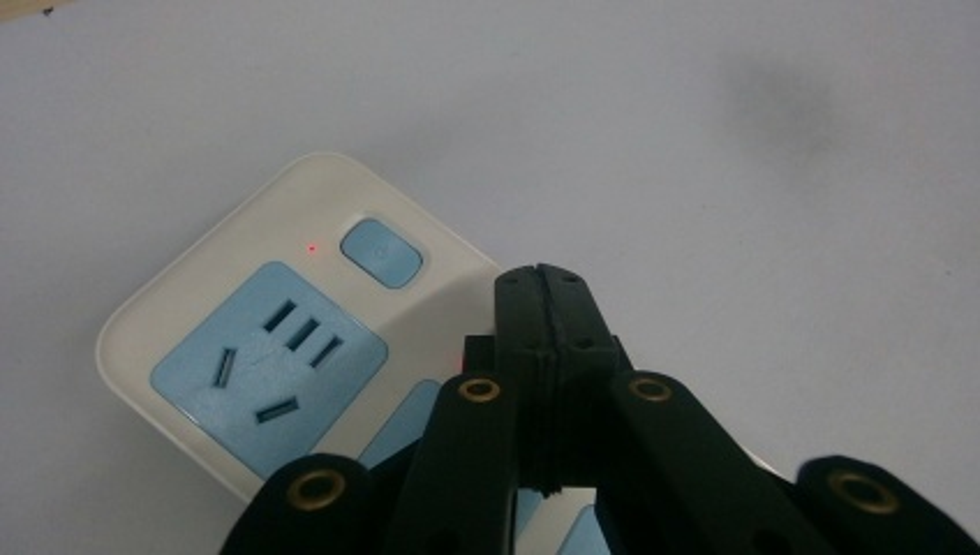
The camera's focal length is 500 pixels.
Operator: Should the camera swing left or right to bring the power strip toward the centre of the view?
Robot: left
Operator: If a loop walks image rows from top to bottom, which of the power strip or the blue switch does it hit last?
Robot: the power strip
